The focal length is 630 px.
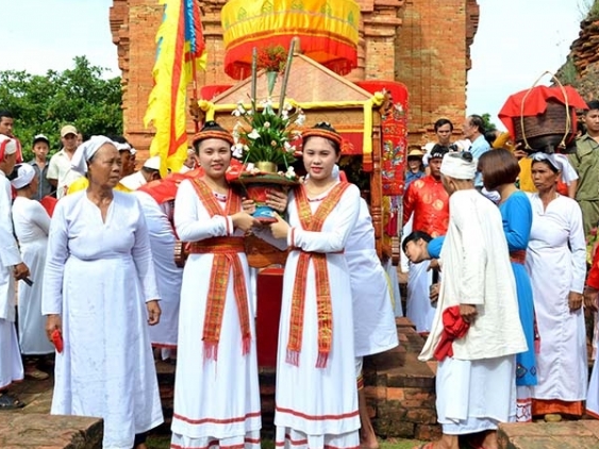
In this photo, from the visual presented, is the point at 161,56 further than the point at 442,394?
Yes

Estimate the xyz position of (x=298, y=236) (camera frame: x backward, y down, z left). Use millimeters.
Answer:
(-3130, 61, 6)

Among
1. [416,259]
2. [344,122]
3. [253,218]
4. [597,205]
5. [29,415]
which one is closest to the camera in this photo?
[29,415]

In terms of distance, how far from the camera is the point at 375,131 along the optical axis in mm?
4878

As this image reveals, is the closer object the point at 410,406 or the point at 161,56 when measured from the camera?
the point at 410,406

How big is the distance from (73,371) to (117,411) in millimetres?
325

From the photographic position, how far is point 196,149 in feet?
11.1

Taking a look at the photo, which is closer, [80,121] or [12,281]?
[12,281]

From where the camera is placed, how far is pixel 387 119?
17.8ft

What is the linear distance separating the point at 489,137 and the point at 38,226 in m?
5.39

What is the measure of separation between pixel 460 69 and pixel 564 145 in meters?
8.79

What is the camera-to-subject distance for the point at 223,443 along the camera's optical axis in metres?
3.15

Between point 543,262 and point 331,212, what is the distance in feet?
5.52

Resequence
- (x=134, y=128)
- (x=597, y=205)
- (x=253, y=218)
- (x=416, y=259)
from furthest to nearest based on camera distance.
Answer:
(x=134, y=128) → (x=597, y=205) → (x=416, y=259) → (x=253, y=218)

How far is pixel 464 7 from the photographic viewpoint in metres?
12.7

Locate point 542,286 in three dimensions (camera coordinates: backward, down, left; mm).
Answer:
(-4086, 401, -1562)

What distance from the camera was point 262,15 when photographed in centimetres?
610

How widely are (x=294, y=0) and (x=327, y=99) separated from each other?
4.91 feet

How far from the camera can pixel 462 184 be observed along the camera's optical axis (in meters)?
3.43

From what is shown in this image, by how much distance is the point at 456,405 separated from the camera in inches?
131

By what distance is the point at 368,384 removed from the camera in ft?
13.0

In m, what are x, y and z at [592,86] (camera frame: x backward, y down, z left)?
(-12.78, -2.77, -5.88)

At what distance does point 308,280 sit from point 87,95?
23.0 m
